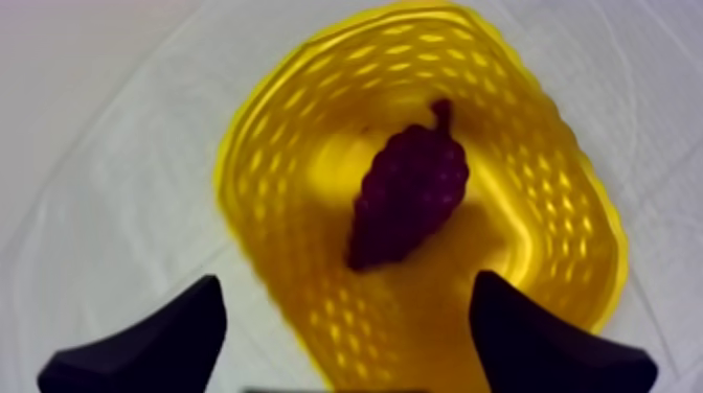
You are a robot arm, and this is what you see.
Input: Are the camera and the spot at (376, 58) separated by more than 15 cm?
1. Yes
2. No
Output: 1
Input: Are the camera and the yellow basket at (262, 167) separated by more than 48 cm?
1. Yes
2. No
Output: 2
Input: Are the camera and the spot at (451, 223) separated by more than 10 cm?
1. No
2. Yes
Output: 2
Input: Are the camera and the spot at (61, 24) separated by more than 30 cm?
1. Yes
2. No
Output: 1
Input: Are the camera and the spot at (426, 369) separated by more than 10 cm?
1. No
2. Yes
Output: 2
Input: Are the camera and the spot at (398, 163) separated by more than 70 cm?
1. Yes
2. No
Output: 2
